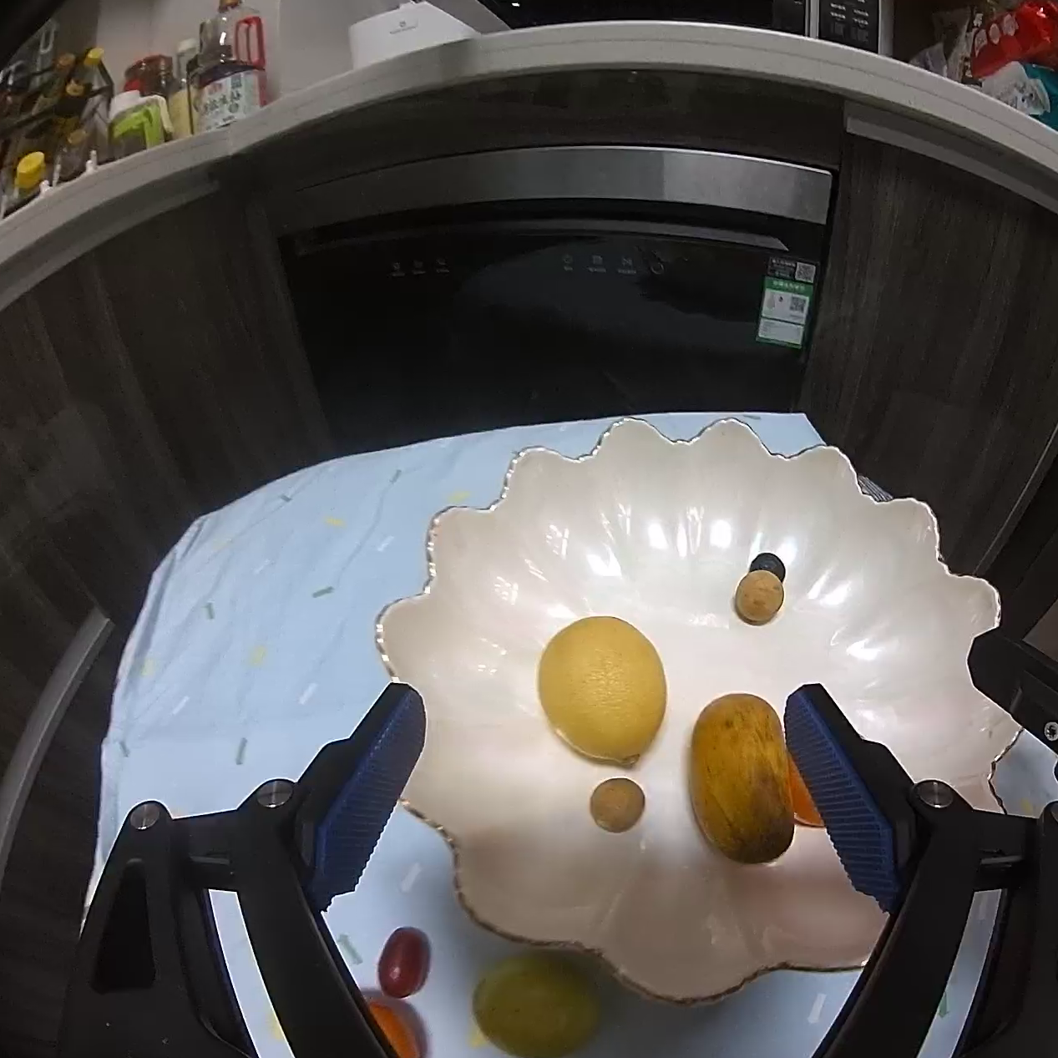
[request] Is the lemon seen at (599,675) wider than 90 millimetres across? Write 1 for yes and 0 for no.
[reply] 0
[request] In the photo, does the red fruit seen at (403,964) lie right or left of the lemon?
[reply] left
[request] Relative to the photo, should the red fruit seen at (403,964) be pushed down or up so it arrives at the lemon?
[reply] up
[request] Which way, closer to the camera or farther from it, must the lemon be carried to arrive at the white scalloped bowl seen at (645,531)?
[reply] farther
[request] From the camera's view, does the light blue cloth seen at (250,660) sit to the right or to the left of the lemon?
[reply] left
